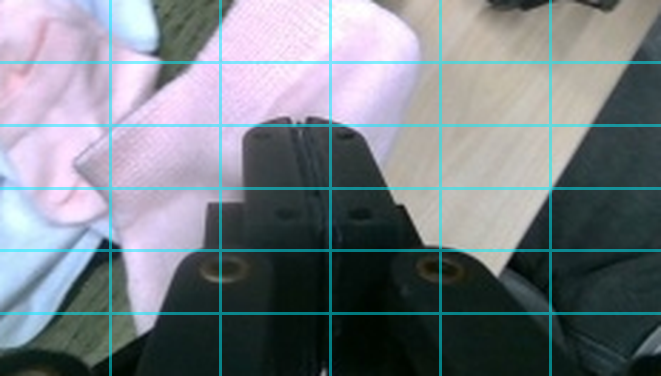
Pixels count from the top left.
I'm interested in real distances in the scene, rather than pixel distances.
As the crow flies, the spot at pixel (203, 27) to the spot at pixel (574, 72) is 25.2 cm.
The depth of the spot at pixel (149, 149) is 13.4 cm.
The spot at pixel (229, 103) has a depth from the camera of 13.5 cm.
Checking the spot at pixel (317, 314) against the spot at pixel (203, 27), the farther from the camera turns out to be the spot at pixel (203, 27).
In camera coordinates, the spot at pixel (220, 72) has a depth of 13.5 cm.
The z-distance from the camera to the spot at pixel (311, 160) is 10.3 cm.
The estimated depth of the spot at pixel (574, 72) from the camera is 43.7 cm.
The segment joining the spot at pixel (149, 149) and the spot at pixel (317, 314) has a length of 6.6 cm.
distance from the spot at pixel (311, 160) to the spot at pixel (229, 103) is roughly 4.0 cm
